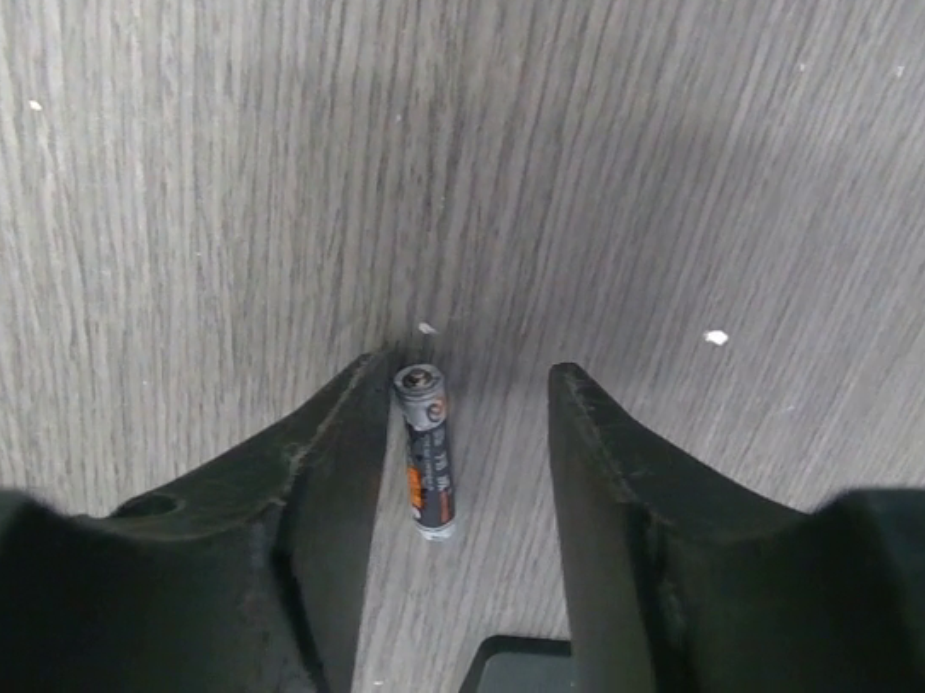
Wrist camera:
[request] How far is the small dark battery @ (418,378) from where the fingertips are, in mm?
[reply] 10 mm
